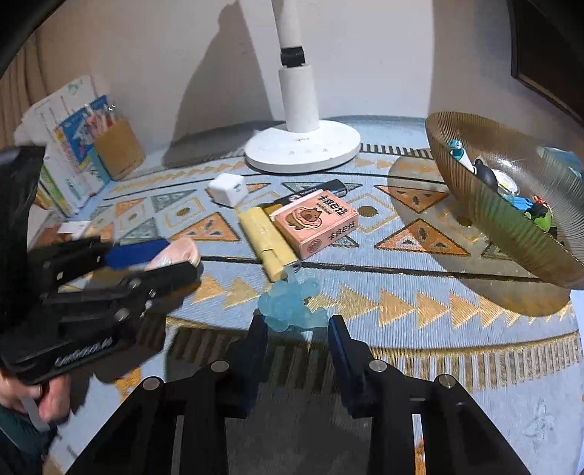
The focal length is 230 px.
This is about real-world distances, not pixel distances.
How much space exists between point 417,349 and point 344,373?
0.073m

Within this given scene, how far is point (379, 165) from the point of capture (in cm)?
25.7

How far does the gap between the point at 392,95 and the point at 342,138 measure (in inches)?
5.56

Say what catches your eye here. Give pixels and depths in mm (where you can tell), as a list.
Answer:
- blue jelly toy (293, 304): 123 mm
- tilted glass bowl (493, 229)
- white plug (229, 193): 222 mm

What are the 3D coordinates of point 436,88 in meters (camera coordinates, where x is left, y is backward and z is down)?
(-0.231, -0.267, -0.252)

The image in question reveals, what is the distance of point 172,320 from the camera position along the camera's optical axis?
15.2cm

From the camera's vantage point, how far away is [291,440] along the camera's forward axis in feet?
0.293

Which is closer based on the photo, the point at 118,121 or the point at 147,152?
the point at 118,121

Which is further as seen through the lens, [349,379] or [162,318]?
[162,318]

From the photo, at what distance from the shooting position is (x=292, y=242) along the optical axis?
0.565ft

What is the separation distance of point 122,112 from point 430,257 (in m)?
0.642

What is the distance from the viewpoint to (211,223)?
225 millimetres

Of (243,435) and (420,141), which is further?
(420,141)

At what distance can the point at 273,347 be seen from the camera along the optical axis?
131mm

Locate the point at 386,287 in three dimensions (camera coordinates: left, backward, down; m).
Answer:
(-0.065, -0.148, 0.033)

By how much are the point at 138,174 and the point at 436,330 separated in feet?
1.707

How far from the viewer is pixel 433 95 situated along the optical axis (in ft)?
0.912

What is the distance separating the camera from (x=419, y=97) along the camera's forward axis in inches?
11.43
